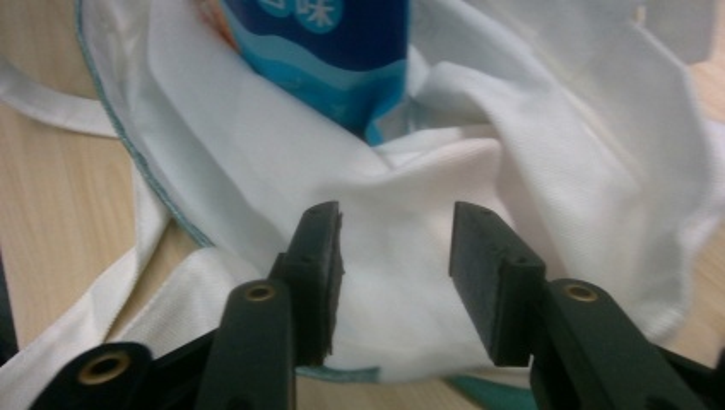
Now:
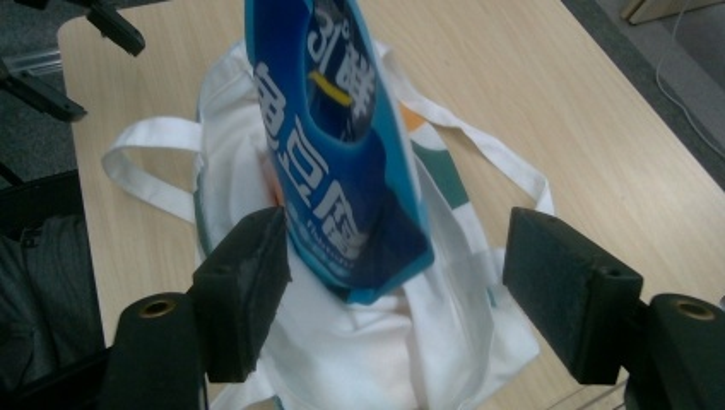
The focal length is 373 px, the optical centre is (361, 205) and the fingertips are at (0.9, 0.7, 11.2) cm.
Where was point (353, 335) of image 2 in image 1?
[388, 177]
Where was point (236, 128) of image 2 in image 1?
out of view
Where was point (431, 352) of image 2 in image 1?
[555, 180]
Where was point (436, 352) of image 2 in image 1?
[566, 178]
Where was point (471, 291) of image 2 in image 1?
[599, 58]
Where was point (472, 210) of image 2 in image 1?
out of view
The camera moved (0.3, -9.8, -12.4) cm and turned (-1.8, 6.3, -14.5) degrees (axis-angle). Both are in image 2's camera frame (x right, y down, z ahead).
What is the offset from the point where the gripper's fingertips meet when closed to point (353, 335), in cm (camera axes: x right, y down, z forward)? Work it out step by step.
Same point in image 1: (388, 177)
Lens distortion: small
With the camera's turn undone = (388, 177) rotated by (1.8, -6.3, 14.5) degrees = (355, 168)
Shift in y = 168 - 335 = -167 px
Pixels from centre = 168 - 205 = -37 px
Depth = (focal length × move down - pixels from centre × move ahead) / shift = (373 × (-9.8) - (-37) × (-12.4)) / (-167) = (-3655.4 - 458.8) / (-167) = -4114.2 / (-167) = 24.6 cm
Right of the camera = (x - centre x) × depth / focal length = (353 - 361) × 24.6 / 373 = -0.5 cm
Down from the camera = (y - centre y) × depth / focal length = (335 - 205) × 24.6 / 373 = 8.6 cm
Offset = (right, down, depth) - fingertips = (-0.5, 8.6, 24.6) - (0.9, 0.7, 11.2) = (-1.4, 7.9, 13.4) cm
Between the fingers? no
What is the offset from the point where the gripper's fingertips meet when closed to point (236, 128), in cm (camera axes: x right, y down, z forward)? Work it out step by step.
Same point in image 1: out of view, so can't triangulate
Estimated depth ≈ 31.6 cm
Right of the camera = (x - centre x) × depth / focal length = (236 - 361) × 31.6 / 373 = -10.6 cm
Down from the camera = (y - centre y) × depth / focal length = (128 - 205) × 31.6 / 373 = -6.5 cm
Offset = (right, down, depth) - fingertips = (-10.6, -6.5, 31.6) - (0.9, 0.7, 11.2) = (-11.5, -7.2, 20.4) cm
Between the fingers? no
